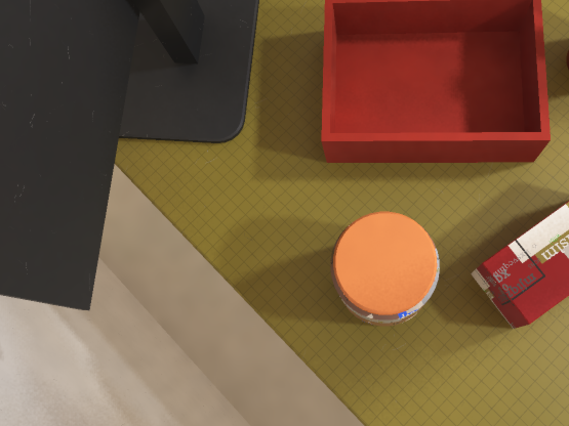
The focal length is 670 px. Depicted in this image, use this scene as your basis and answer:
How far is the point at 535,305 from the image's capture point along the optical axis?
0.537 metres

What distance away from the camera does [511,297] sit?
54.1cm

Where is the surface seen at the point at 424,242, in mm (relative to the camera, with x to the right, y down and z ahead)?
(110, 23, 521)

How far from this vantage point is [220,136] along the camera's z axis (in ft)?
2.201

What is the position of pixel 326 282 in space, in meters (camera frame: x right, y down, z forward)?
(0.040, 0.065, 0.635)

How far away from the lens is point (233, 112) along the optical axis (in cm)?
67.5

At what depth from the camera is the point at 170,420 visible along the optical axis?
0.888 m

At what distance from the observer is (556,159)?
24.81 inches

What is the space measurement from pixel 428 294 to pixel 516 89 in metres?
0.249

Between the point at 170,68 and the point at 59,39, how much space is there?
23.6 centimetres

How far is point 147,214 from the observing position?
1.351 meters

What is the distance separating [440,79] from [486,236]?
0.537 feet

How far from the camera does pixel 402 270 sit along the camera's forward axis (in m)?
0.519

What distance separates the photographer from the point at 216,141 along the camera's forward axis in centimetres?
67.4

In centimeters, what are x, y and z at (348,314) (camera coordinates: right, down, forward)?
(5.9, 9.5, 62.5)
